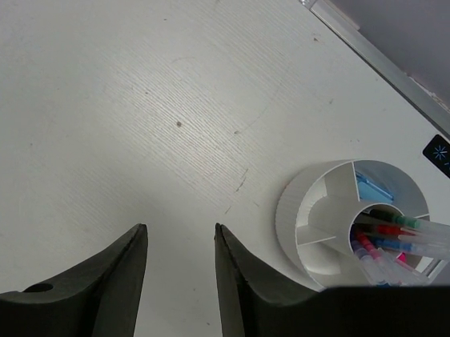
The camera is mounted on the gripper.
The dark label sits 438 millimeters from the gripper's fingertips.
